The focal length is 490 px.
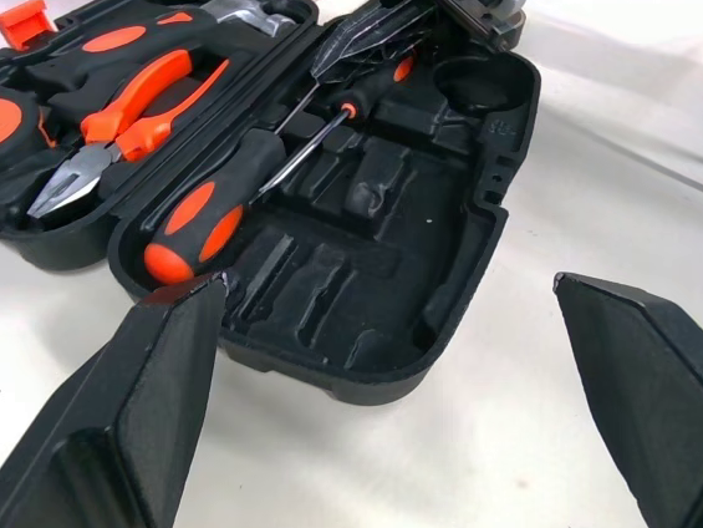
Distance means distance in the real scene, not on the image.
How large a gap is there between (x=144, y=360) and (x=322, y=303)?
0.118 meters

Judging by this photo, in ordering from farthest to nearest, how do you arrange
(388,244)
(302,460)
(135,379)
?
1. (388,244)
2. (302,460)
3. (135,379)

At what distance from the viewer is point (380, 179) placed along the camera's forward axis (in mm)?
218

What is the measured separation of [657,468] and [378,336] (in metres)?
0.114

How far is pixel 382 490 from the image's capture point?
6.21 inches

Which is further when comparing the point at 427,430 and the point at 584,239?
the point at 584,239

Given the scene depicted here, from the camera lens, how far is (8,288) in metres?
0.190

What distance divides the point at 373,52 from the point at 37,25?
0.185 meters

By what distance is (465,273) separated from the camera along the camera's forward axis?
18.8cm

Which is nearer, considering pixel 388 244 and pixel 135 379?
pixel 135 379

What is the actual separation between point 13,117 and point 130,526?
0.214m

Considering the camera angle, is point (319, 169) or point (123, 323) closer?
point (123, 323)

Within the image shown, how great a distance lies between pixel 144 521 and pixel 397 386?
104 mm

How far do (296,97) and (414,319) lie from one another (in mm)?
132

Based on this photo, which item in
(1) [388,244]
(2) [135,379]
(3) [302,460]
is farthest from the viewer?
(1) [388,244]

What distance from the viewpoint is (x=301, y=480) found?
0.520 feet

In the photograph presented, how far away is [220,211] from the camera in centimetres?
19.4

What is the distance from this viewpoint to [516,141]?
0.767 ft

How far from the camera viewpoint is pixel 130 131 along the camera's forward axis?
21.4 centimetres

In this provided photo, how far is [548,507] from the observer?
0.156 m

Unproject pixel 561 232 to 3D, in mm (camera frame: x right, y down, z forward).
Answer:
(97, -15, 227)

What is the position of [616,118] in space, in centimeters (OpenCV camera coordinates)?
(15.3, -8.4, 28.1)

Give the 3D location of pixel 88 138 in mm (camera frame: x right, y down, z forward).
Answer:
(-114, -55, 213)
